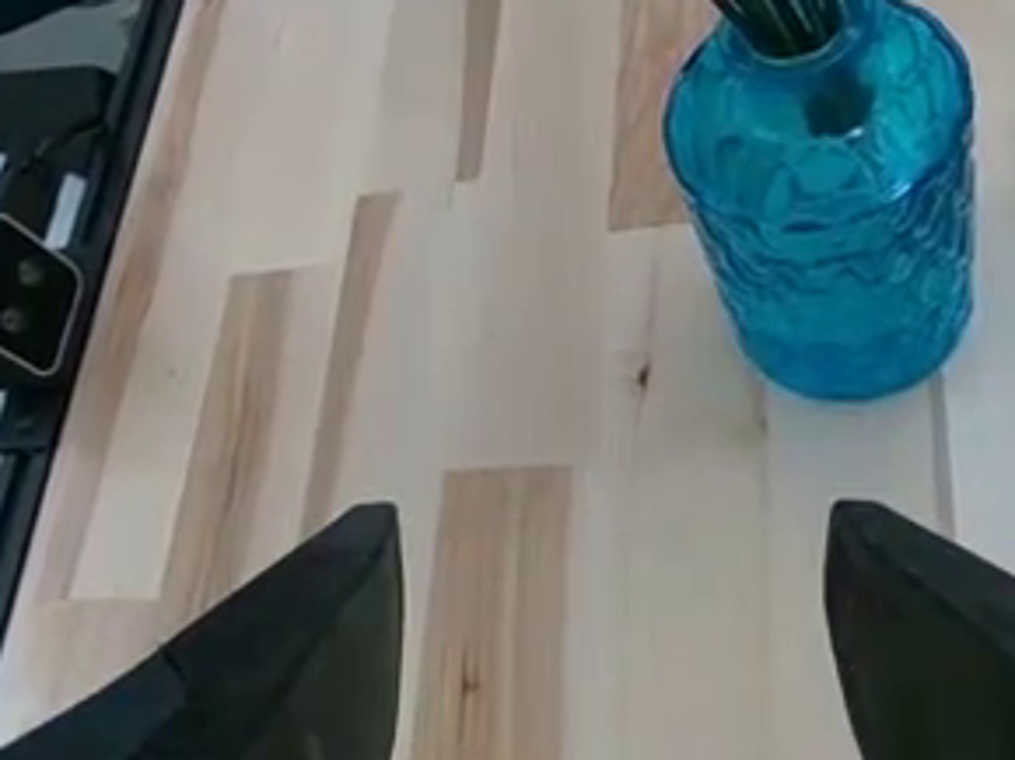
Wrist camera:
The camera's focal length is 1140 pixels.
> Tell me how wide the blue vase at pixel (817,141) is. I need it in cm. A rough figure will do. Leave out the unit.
6
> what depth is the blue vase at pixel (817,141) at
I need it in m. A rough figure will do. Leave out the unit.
0.22
